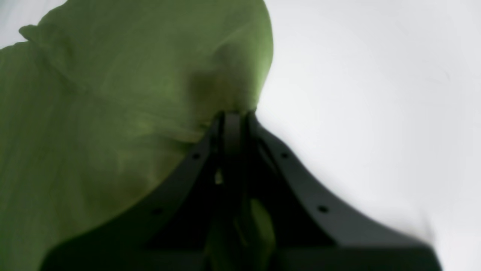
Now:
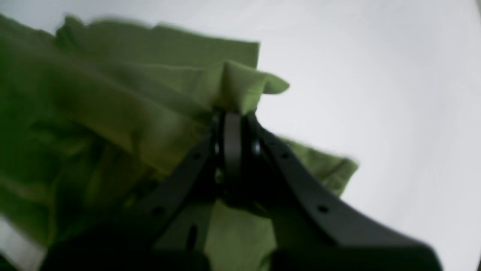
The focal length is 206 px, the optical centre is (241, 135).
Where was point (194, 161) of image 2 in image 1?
on the gripper
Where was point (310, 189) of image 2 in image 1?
on the gripper
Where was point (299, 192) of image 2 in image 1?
on the gripper
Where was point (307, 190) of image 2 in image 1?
on the gripper
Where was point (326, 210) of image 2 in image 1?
on the gripper
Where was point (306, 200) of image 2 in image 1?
on the gripper
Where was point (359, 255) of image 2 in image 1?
on the gripper
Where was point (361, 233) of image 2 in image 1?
on the gripper
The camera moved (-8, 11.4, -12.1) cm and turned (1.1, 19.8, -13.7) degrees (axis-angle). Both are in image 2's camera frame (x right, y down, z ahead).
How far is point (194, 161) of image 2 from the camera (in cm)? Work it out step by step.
Same point in image 1: it moves with the camera, so can't triangulate
Estimated depth ≈ 8.0 cm
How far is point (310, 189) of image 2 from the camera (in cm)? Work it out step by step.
Same point in image 1: it moves with the camera, so can't triangulate
Estimated depth ≈ 6.4 cm
